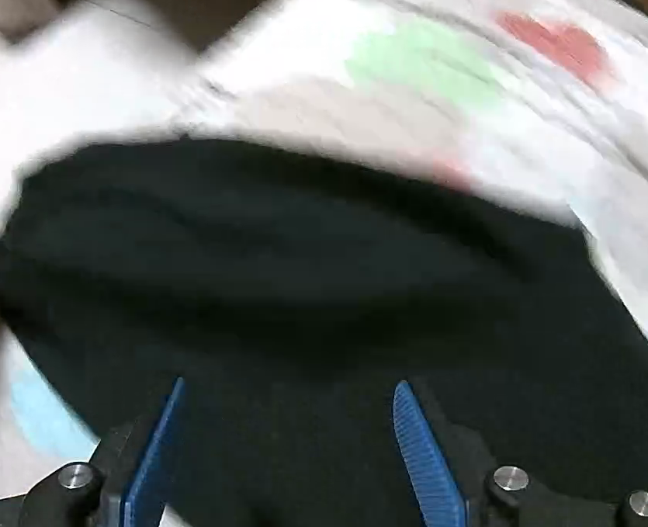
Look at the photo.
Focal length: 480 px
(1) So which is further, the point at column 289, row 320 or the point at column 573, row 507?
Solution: the point at column 289, row 320
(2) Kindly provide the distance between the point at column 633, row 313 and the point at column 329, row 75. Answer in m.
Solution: 0.218 m
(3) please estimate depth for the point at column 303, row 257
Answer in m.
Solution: 0.213 m
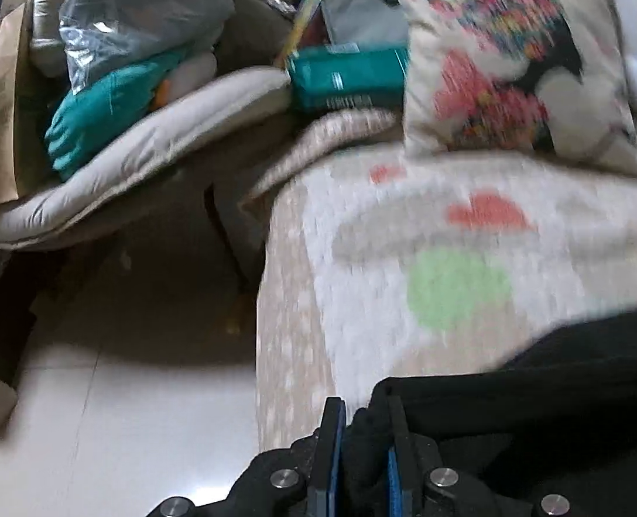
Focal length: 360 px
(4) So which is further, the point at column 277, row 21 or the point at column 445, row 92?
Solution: the point at column 277, row 21
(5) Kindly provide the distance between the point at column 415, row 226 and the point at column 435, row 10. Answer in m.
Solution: 0.298 m
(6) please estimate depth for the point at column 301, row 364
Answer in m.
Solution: 0.269 m
